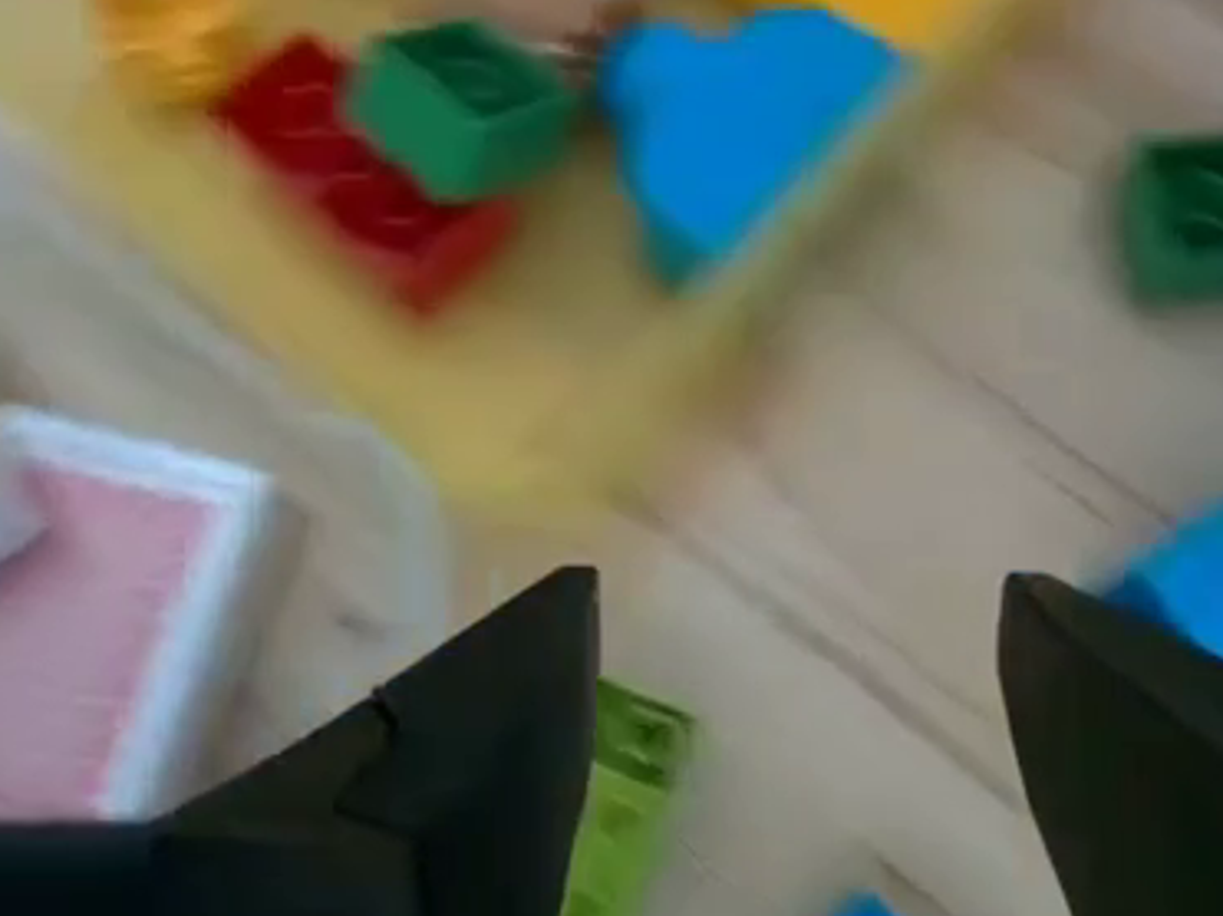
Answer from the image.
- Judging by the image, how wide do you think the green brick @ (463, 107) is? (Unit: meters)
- 0.041 meters
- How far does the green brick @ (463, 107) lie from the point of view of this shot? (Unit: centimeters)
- 21.5 centimeters
